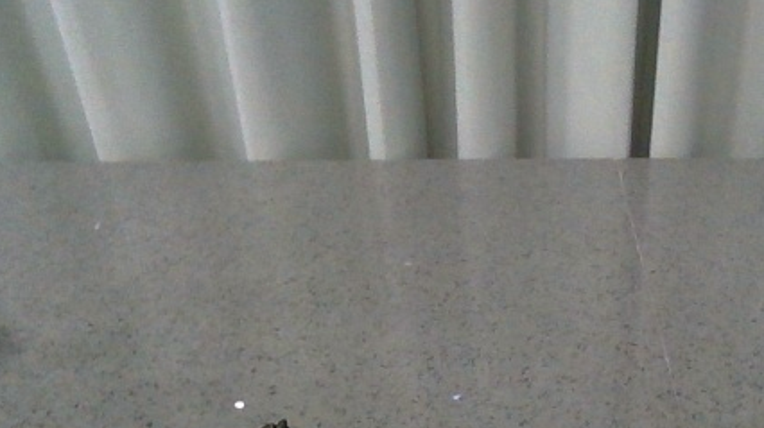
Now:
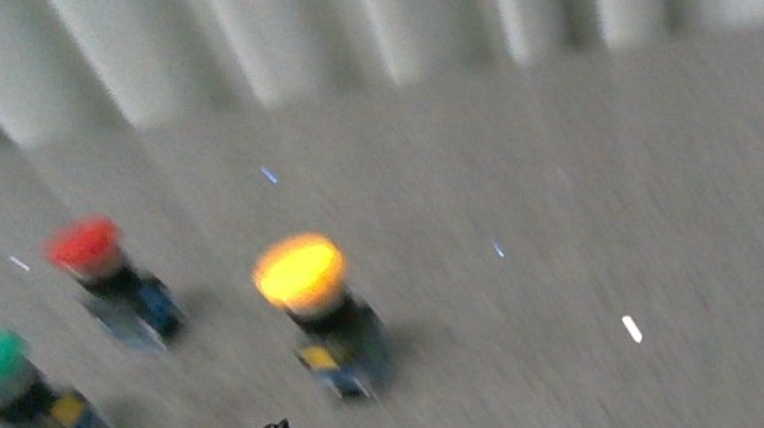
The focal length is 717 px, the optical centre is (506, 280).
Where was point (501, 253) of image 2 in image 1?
[335, 320]
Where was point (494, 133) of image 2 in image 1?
[342, 215]
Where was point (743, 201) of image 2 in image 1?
[568, 297]
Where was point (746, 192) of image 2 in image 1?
[572, 289]
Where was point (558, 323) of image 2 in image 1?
[384, 386]
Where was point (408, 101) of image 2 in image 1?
[259, 176]
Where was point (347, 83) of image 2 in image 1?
[197, 152]
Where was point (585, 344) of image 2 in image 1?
[409, 408]
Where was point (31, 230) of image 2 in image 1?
out of view
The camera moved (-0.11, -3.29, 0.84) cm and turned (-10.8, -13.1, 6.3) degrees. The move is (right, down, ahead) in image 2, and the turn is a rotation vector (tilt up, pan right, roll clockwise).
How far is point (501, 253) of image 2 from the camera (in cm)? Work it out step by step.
In image 1: (335, 320)
Lens distortion: small
With the camera's turn undone = (335, 320) rotated by (10.8, 13.1, -6.3) degrees = (500, 194)
Disparity in y = 194 - 253 = -59 px
Pixels from centre = 194 - 280 = -86 px
Depth = (focal length · move down - pixels from centre · move ahead) / disparity = (717 · (-3.29) - (-86) · 0.84) / (-59) = (-2358.93 - (-72.24)) / (-59) = -2286.69 / (-59) = 38.8 cm
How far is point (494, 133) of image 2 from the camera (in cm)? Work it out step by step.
In image 1: (342, 215)
Lens distortion: small
With the camera's turn undone = (342, 215) rotated by (10.8, 13.1, -6.3) degrees = (493, 88)
Disparity in y = 88 - 133 = -45 px
Pixels from centre = 88 - 280 = -192 px
Depth = (focal length · move down - pixels from centre · move ahead) / disparity = (717 · (-3.29) - (-192) · 0.84) / (-45) = (-2358.93 - (-161.28)) / (-45) = -2197.65 / (-45) = 48.8 cm
